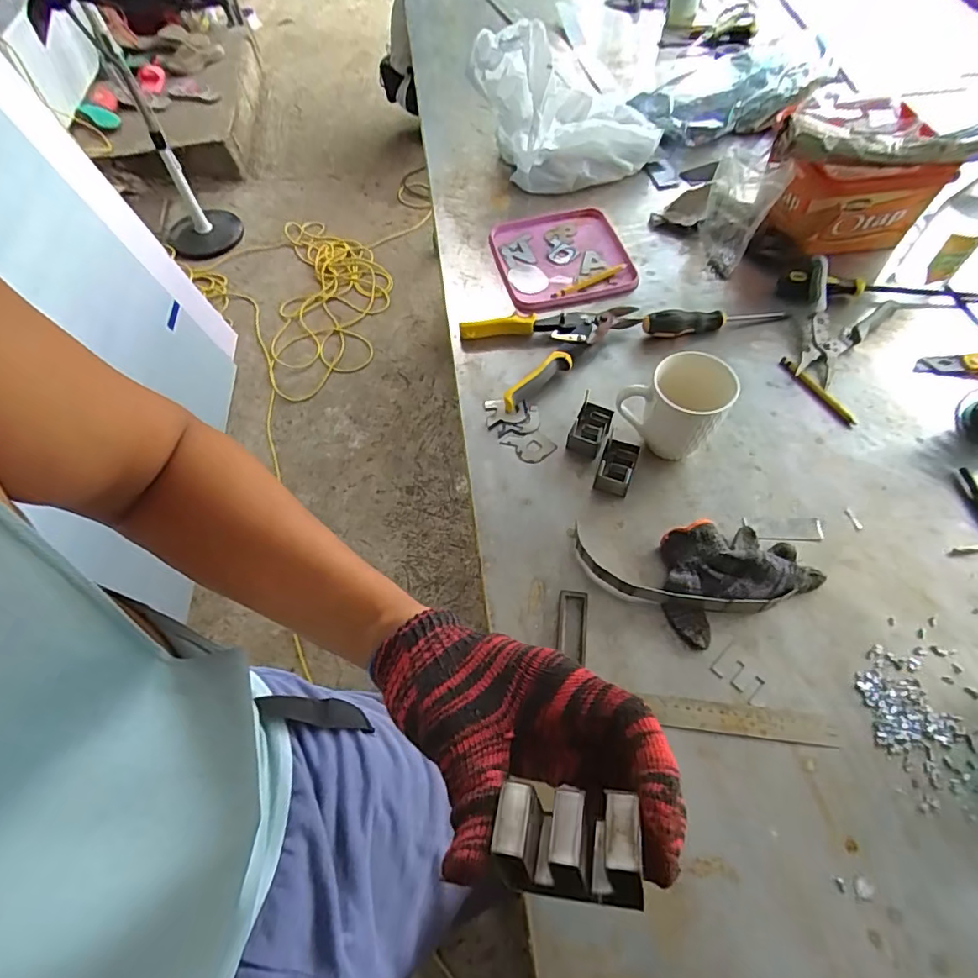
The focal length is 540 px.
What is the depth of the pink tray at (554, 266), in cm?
80.5
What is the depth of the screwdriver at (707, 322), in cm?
71.4
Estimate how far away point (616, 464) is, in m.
0.58
